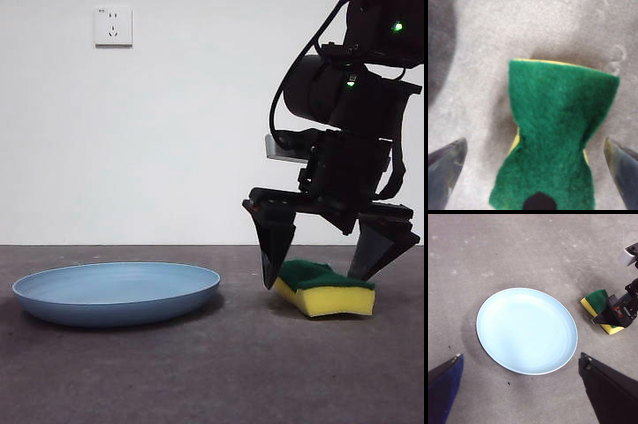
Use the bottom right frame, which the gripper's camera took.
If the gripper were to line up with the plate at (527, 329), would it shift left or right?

Right

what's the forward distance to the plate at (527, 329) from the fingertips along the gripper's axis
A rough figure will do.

Roughly 26 cm

